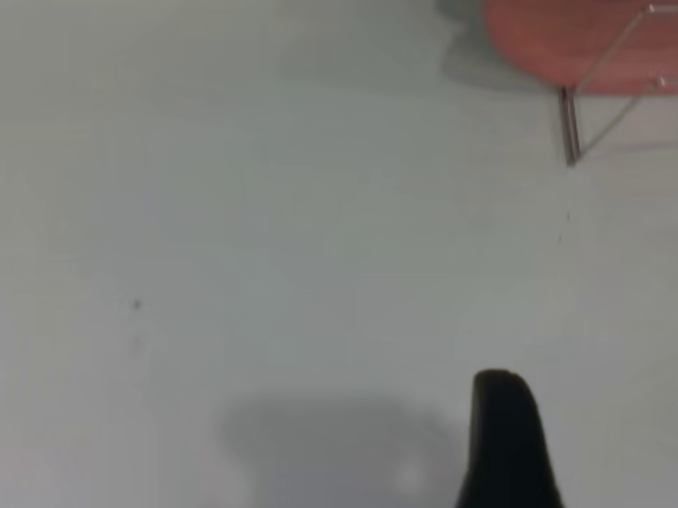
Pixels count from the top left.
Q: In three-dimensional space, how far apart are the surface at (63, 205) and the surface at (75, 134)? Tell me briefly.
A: Somewhere around 4.3 centimeters.
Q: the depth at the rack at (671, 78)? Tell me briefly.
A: The camera is 47.4 centimeters from the rack at (671, 78).
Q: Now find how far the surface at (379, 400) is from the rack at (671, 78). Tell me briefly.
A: It's about 24.2 centimeters.
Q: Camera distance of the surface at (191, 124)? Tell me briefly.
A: The depth is 49.6 centimeters.
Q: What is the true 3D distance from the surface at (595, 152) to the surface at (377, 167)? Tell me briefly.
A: They're about 12.3 centimeters apart.
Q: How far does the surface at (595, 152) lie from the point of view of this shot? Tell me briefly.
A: Estimated at 47.9 centimeters.
